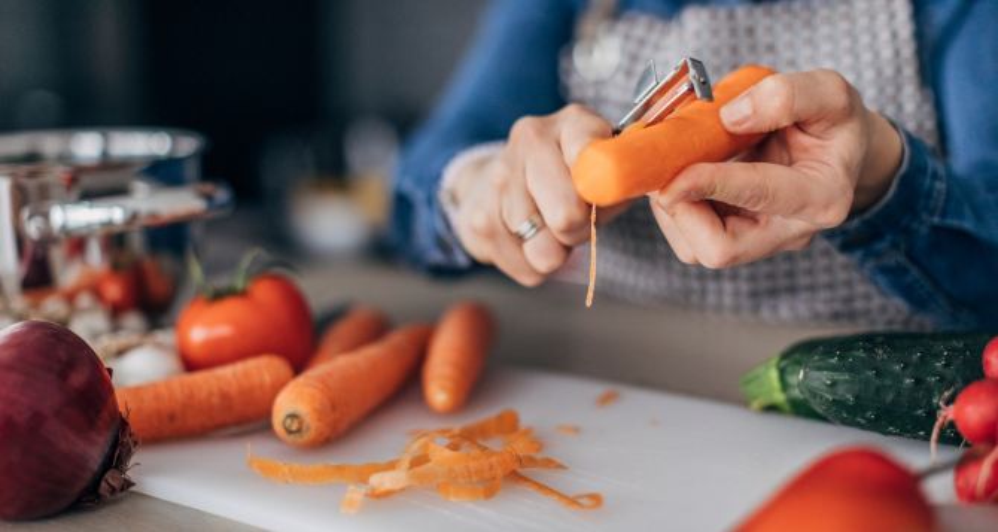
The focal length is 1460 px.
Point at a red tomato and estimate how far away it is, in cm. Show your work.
Pixel: (246, 325)
Edge pixels: (178, 337), (310, 313)
Apparent size = √((310 − 178)² + (337 − 313)²) = 134 px
Actual size ≈ 8.1 cm
Depth = focal length × actual size / apparent size = 1460 × 8.1 / 134 = 88.3 cm
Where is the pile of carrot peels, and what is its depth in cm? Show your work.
Pixel: (441, 467)
Edge pixels: (253, 470), (599, 494)
Apparent size = √((599 − 253)² + (494 − 470)²) = 347 px
Actual size ≈ 18.0 cm
Depth = focal length × actual size / apparent size = 1460 × 18.0 / 347 = 75.7 cm
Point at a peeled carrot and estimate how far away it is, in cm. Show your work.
Pixel: (663, 146)
Edge pixels: (578, 192), (773, 72)
Apparent size = √((773 − 578)² + (192 − 72)²) = 229 px
Actual size ≈ 11.0 cm
Depth = focal length × actual size / apparent size = 1460 × 11.0 / 229 = 70.1 cm
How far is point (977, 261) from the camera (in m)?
0.94
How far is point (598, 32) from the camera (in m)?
1.15
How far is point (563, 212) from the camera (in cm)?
77.4
